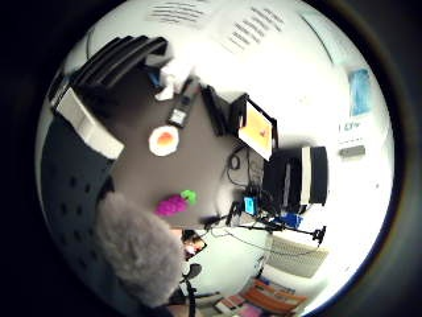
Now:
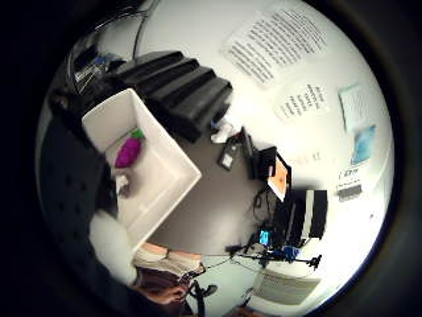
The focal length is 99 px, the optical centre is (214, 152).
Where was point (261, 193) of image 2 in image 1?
[238, 152]
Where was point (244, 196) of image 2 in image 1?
[213, 157]
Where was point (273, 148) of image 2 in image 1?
[244, 96]
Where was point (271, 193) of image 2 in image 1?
[251, 151]
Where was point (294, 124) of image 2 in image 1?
[256, 57]
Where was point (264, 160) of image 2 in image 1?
[235, 112]
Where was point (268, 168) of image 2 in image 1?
[238, 119]
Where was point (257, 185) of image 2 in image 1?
[229, 142]
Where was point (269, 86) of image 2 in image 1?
[204, 23]
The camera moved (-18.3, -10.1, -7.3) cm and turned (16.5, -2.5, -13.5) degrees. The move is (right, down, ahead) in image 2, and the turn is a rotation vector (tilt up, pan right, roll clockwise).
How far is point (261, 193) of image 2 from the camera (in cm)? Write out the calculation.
In image 1: (238, 152)
Lens distortion: too large to triangulate
Estimated depth ~ 59.7 cm
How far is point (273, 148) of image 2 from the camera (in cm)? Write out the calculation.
In image 1: (244, 96)
Lens distortion: too large to triangulate
Estimated depth ~ 64.2 cm
